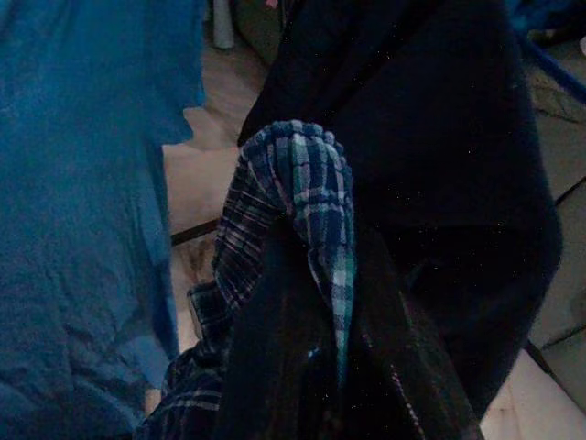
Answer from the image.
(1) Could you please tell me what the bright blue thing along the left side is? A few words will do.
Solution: A piece of blue fabric
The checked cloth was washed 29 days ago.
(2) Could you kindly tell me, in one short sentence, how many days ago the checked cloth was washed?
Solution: The checked cloth was washed 29 days ago.
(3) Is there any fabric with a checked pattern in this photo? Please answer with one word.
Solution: Yes
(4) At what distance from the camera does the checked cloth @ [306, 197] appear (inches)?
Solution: 2.8
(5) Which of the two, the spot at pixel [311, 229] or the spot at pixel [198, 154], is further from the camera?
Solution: spot at pixel [198, 154]
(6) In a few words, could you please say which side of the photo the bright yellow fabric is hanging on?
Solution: The fabric on the left is blue, not yellow
